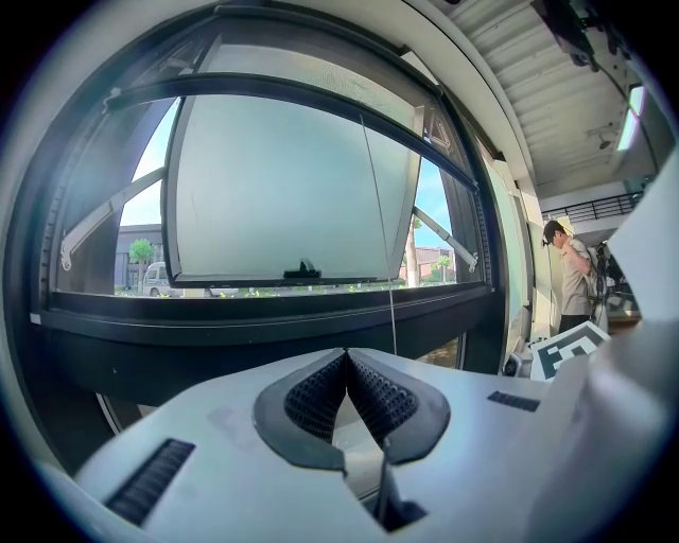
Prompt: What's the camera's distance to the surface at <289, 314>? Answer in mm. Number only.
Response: 129

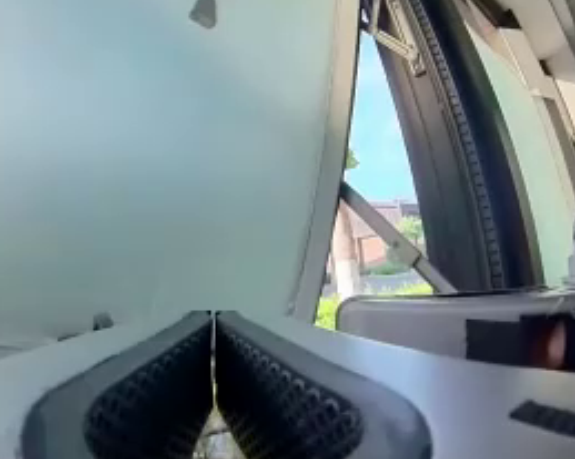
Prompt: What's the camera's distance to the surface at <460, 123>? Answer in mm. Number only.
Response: 458

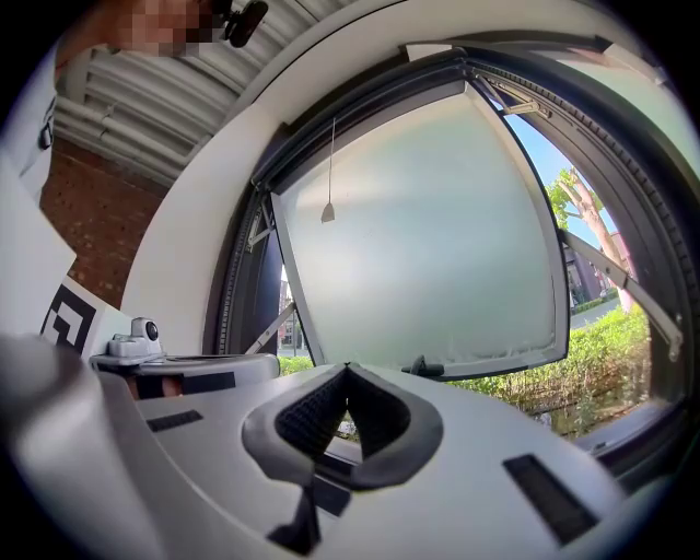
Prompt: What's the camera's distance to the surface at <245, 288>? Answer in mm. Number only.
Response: 454

